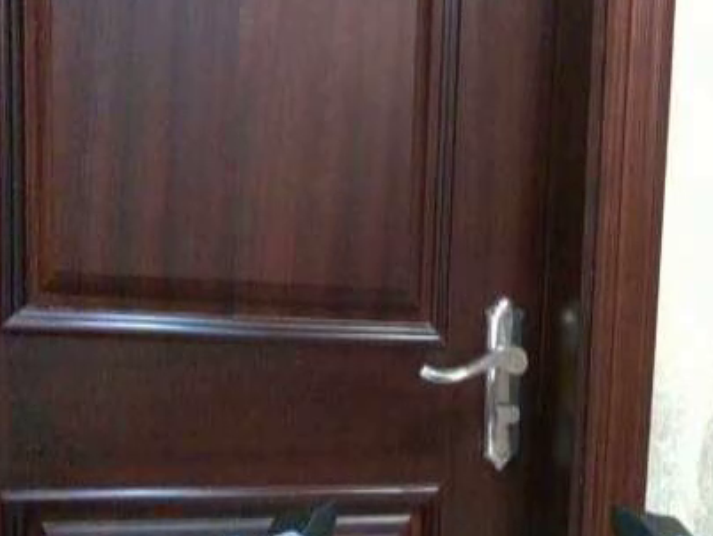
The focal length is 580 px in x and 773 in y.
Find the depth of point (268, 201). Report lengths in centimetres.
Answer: The depth is 61.0 centimetres.
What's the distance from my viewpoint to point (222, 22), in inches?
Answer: I'd estimate 23.9 inches.
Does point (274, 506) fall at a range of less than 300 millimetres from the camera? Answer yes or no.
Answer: no
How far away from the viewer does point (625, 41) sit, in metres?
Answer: I'd say 0.520 metres.
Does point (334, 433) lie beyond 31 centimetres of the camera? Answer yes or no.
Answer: yes
